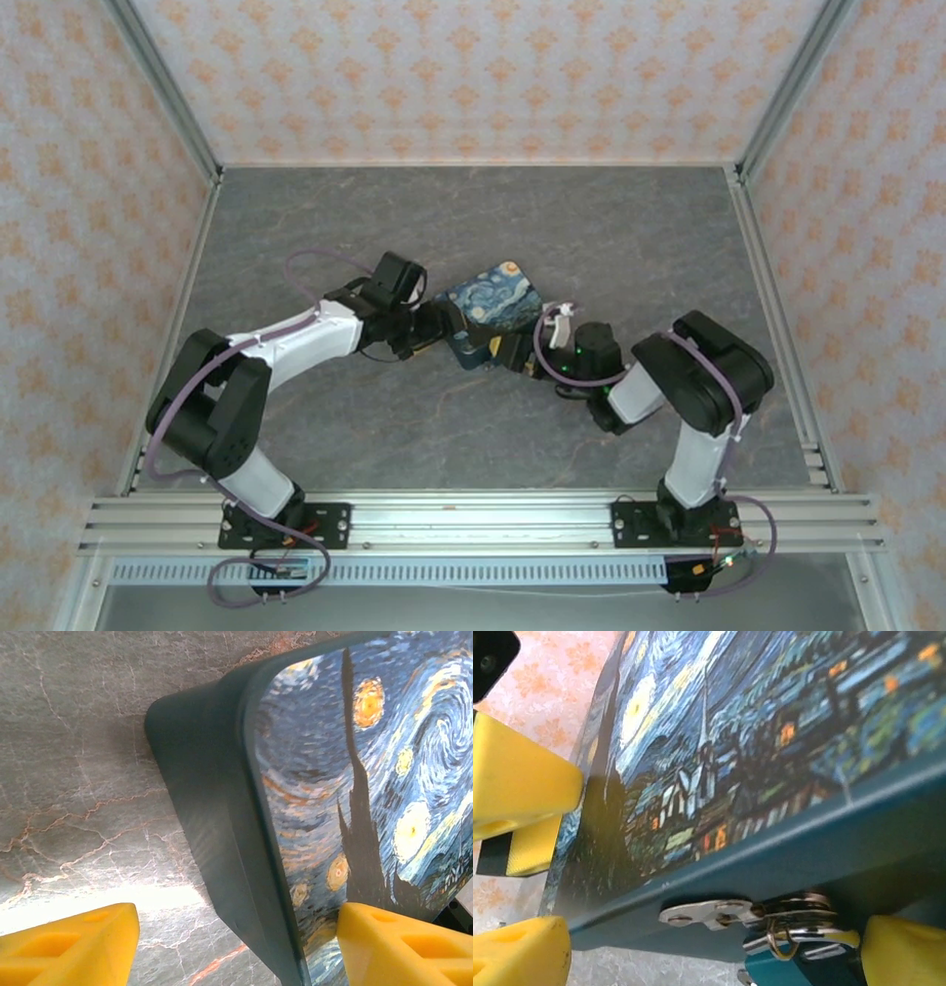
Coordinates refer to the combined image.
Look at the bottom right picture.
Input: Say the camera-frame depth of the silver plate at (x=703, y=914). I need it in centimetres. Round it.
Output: Around 8 cm
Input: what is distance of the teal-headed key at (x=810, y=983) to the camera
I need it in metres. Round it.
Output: Around 0.09 m
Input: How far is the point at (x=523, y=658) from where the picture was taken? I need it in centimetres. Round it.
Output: Around 64 cm
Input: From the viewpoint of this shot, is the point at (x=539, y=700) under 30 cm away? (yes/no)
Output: No
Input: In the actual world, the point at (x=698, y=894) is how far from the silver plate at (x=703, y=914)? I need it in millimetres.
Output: Around 7 mm
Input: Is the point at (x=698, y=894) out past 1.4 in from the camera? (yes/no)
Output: Yes
